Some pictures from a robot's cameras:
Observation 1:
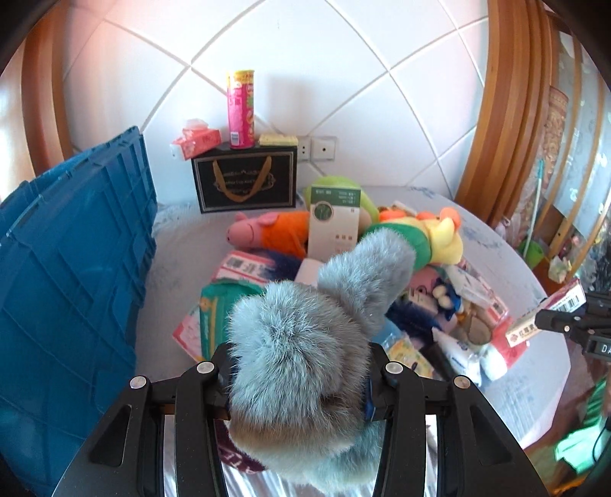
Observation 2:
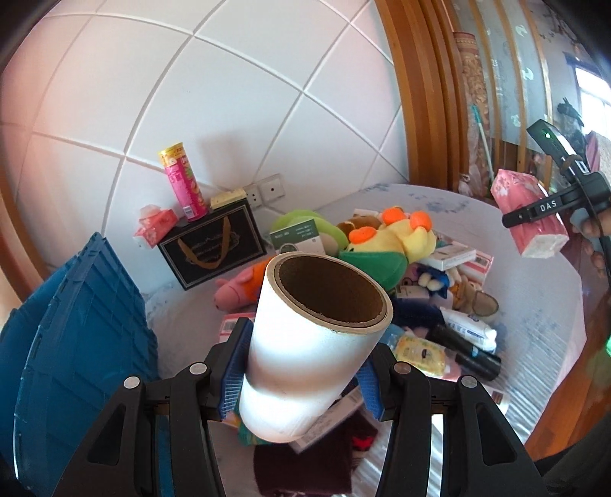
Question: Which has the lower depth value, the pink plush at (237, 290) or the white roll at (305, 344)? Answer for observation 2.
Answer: the white roll

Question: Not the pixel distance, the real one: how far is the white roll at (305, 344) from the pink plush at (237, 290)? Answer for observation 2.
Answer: about 43.8 centimetres

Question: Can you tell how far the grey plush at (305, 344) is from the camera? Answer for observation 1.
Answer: about 7.4 centimetres

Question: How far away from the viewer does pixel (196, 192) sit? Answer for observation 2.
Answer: about 54.8 centimetres

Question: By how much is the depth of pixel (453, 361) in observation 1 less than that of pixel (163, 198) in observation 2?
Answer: 35.4 centimetres

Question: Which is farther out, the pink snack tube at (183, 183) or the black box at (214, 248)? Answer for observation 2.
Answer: the black box

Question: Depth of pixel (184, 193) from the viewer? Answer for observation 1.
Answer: about 69.4 centimetres

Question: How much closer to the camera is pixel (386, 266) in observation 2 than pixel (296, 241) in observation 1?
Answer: 14.3 centimetres

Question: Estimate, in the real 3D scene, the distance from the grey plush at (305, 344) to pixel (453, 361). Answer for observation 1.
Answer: about 29.5 centimetres

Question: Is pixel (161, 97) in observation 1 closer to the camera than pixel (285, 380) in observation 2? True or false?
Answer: false

